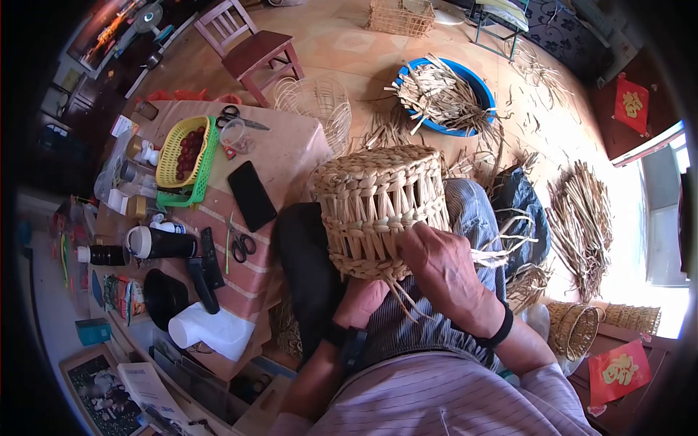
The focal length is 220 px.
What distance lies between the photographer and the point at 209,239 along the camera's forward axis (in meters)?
0.45

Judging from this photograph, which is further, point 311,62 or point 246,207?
point 311,62

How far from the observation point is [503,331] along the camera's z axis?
8.99 inches

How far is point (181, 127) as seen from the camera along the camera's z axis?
1.455 ft

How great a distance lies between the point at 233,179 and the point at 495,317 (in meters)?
0.58

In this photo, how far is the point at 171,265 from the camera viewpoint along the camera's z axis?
46.8 cm

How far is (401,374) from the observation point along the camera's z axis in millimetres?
258

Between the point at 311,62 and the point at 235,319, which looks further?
the point at 311,62

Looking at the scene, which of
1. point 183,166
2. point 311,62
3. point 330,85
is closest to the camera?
point 183,166

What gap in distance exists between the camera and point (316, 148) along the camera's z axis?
20.08 inches

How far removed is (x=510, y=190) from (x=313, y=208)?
793mm

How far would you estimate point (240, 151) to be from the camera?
46.8cm

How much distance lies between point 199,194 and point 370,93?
86.6 cm

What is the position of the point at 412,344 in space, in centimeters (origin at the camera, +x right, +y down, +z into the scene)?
(10.1, 21.2, 33.9)

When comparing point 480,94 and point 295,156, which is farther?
point 480,94

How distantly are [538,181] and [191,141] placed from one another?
143.5 cm

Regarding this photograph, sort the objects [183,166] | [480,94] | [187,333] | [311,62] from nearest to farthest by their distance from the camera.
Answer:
[187,333] < [183,166] < [480,94] < [311,62]

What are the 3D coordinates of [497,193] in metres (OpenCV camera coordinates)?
(0.610, -0.126, 0.807)

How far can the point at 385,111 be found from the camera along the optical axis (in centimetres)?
92.3

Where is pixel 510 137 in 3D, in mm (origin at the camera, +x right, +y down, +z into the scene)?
(789, -435, 860)

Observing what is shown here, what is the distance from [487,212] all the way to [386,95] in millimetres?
801

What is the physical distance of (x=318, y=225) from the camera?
405 millimetres

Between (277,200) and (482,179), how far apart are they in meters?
0.83
